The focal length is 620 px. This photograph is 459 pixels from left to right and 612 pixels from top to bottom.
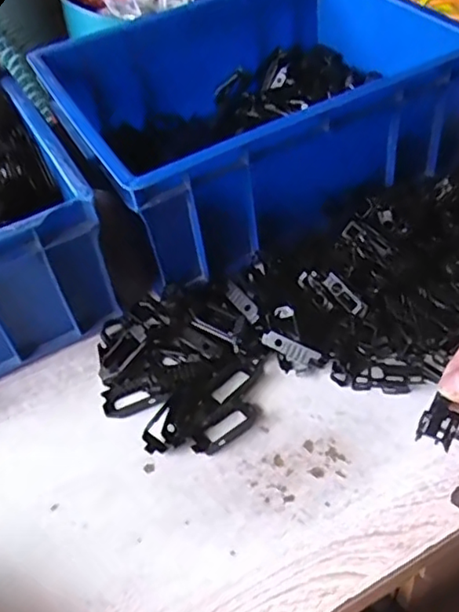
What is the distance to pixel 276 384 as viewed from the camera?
45.6cm

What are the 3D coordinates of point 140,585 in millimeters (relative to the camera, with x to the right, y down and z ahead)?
(-53, 166, 373)

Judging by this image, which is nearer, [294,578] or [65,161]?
[294,578]

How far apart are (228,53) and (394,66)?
0.18 m

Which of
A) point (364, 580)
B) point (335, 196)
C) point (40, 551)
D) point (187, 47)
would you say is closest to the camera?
point (364, 580)

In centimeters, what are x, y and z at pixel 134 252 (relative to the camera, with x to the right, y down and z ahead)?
(-8.6, -4.8, 56.5)

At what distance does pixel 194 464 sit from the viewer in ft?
1.38

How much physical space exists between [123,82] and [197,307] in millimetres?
297

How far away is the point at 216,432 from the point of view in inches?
17.15

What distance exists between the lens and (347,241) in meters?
0.48

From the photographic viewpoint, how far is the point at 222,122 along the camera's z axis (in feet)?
2.21

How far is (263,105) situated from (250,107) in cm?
1.5

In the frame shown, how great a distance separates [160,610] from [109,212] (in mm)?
326

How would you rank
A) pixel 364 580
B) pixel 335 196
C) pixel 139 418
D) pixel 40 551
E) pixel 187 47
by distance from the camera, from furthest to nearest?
pixel 187 47 → pixel 335 196 → pixel 139 418 → pixel 40 551 → pixel 364 580

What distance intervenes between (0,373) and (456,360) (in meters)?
0.33

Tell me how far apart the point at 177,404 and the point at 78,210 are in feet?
0.50

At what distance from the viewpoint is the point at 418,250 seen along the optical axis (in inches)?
18.88

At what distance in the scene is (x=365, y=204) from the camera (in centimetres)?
53.0

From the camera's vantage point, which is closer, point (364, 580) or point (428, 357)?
point (364, 580)

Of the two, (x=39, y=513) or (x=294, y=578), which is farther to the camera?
(x=39, y=513)

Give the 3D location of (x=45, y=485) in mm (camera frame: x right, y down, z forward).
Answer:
(-123, 120, 420)

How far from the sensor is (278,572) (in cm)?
36.6

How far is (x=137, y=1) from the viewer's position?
1468 millimetres
